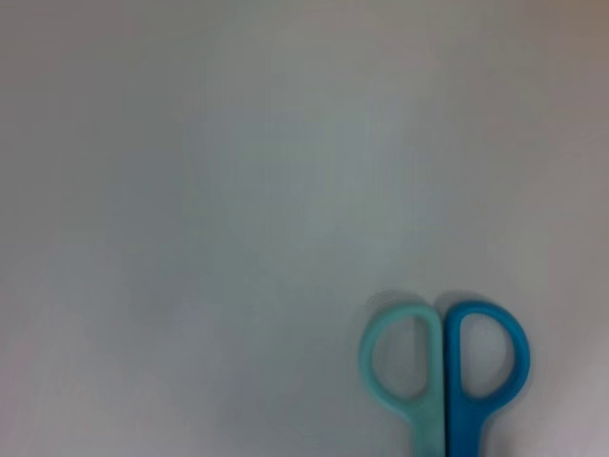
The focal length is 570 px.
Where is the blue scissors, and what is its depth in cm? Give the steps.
Pixel: (451, 432)
Opposite edges: (363, 378), (526, 378)
Size in the image = 526 − 363 = 163 px
Actual size ≈ 5.1 cm
Distance from the camera = focal length × actual size ÷ size in the image = 570 × 5.1 ÷ 163 = 17.8 cm
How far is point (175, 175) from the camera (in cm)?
19.0
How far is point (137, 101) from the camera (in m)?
0.191
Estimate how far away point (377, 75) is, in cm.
18.8
